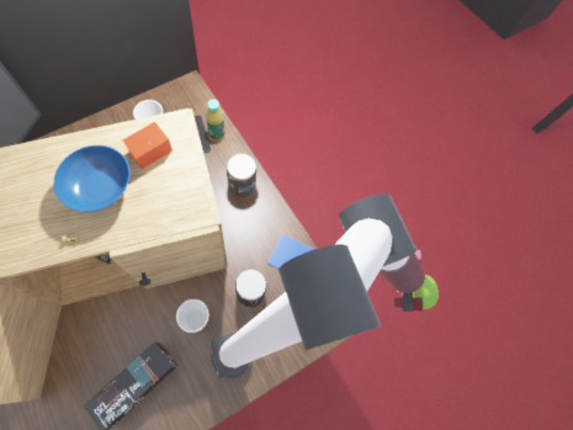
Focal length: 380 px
Q1. Please tell me whether the box near 130,387 or the cup near 192,316 is farther from the camera.
A1. cup

Q2. If you stretched a string from the cup near 192,316 straight to point 111,394, how long would it be (metres)? Just the number.
A2. 0.258

Q3. how much further back is point 375,293 compared to point 42,324
[metres] Just the number.
A3. 0.894

Q4. How far is point 244,295 from where the picture was taken (metres)? Just the number.
A4. 0.911

Q5. Distance of the jar near 242,175 from the lens (metres)? Just the number.
A5. 1.034

Q6. Is point 237,163 or is point 111,394 the farther one from the camera?
A6. point 237,163

